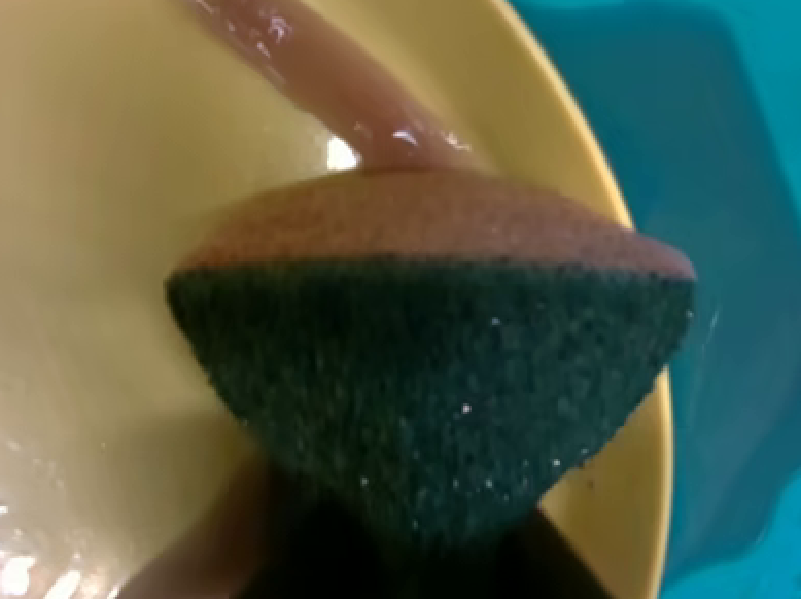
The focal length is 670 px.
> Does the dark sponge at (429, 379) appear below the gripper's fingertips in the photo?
No.
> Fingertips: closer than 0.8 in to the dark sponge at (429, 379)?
No.
